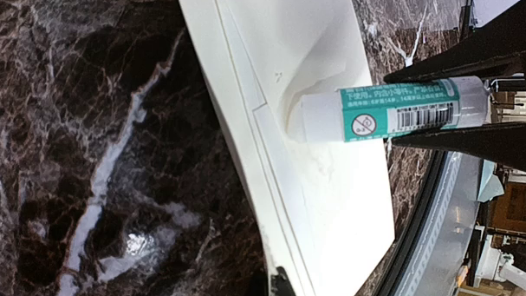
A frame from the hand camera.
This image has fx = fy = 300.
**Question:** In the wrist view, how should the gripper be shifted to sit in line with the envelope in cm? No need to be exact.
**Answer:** 0 to the left, 8 up

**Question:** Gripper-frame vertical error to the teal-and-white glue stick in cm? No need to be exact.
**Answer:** 5 up

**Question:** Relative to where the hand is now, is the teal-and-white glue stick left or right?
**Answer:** right

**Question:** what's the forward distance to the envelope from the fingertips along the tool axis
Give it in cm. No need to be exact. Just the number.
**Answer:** 7

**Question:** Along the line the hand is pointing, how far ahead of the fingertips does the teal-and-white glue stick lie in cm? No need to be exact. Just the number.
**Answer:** 4

